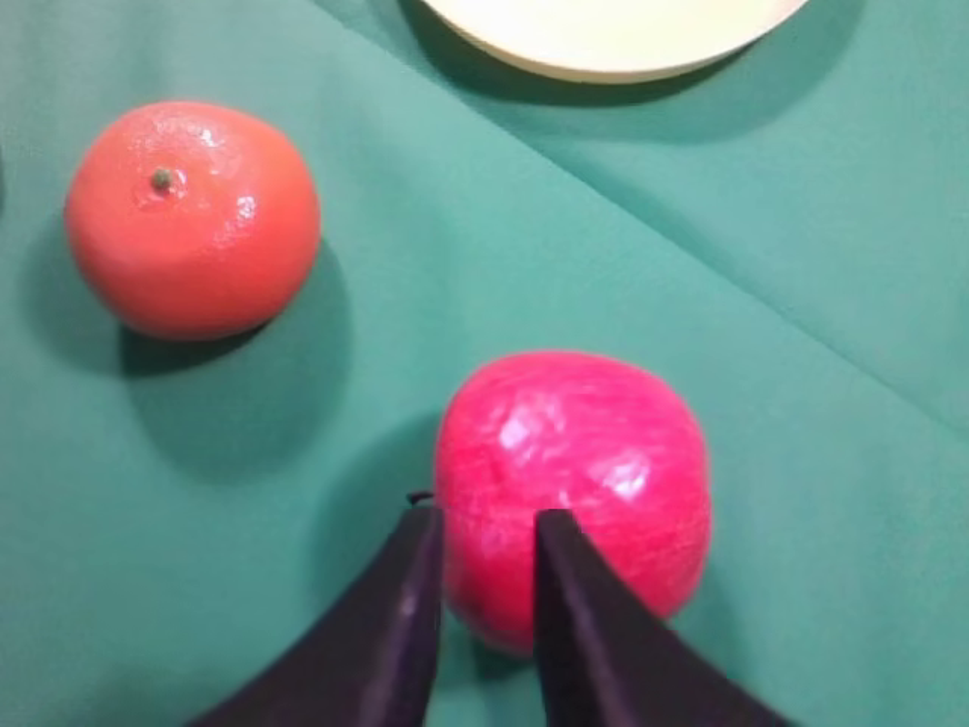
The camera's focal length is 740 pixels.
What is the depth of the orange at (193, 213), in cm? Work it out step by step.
Real size ~ 6.6 cm
Endpoints: (193, 102), (193, 340)
Size in the image = 340 - 102 = 238 px
Depth = focal length * real size / size in the image = 740 * 6.6 / 238 = 20.5 cm
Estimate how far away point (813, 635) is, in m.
0.229
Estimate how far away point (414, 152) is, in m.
0.270
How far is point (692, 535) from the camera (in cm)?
17.2
